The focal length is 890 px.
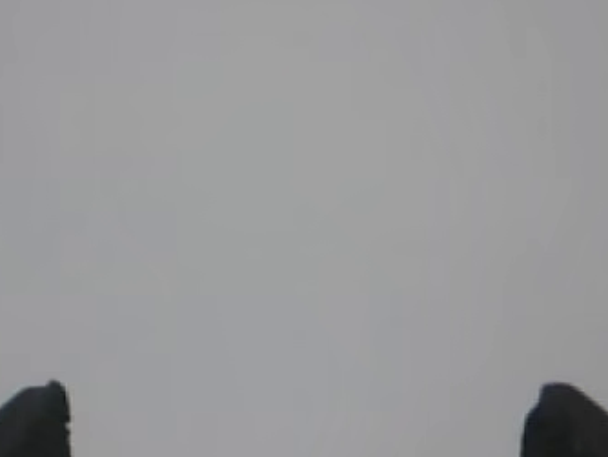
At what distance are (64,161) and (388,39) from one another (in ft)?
0.665

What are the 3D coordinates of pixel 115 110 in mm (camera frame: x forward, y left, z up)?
(522, 110, 69)

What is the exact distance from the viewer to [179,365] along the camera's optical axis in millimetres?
546

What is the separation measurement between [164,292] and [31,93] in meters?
0.140

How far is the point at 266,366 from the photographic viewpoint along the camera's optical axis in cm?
54.6

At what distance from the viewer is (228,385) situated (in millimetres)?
549

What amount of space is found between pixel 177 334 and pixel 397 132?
7.08 inches

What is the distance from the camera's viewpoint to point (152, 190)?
52.6cm

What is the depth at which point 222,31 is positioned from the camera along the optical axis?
0.520 metres

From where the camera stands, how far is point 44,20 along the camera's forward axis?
0.521 meters

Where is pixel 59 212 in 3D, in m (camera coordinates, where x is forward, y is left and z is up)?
(0.529, 0.145, 0.010)

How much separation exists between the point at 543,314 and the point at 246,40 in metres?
0.240

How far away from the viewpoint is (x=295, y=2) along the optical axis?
1.704 feet

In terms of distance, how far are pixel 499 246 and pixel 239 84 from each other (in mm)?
181

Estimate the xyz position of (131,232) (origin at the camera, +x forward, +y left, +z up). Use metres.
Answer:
(0.530, 0.102, -0.002)

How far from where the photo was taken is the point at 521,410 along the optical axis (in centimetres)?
55.1

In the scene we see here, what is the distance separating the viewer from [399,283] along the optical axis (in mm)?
534

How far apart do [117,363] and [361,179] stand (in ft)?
0.613
